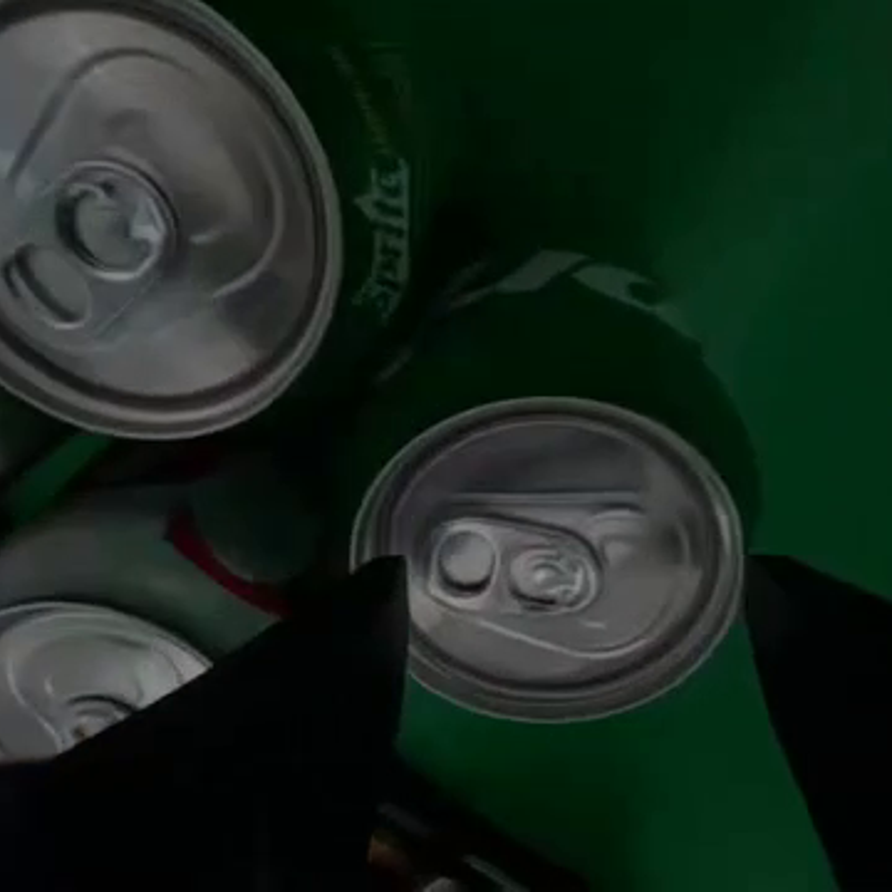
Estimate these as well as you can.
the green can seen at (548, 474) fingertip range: 0.017 m
